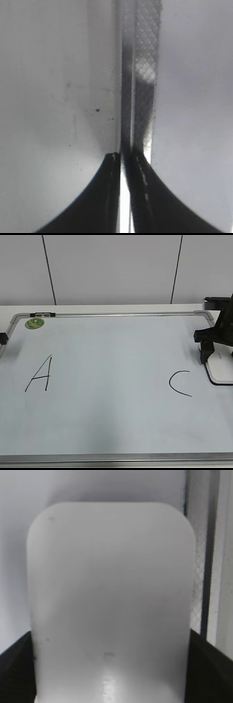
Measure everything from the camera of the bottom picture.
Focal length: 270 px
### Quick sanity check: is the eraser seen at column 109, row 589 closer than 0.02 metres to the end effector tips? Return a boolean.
False

